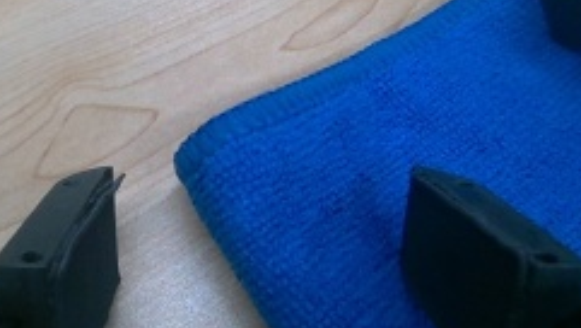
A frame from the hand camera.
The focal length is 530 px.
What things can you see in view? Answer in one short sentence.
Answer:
I can see a blue cloth on a pale wood-grain surface, two black gripper fingers, and part of a dark object in the top right corner.
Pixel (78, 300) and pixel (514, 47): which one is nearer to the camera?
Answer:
pixel (78, 300)
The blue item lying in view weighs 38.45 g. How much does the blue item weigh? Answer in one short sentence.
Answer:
The blue item weighs 38.45 g.
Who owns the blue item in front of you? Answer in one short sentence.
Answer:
I can't tell from the photo who owns it.
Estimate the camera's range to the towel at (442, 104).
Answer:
0.119m
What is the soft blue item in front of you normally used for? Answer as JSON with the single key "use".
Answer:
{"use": "wiping, cleaning or drying things"}
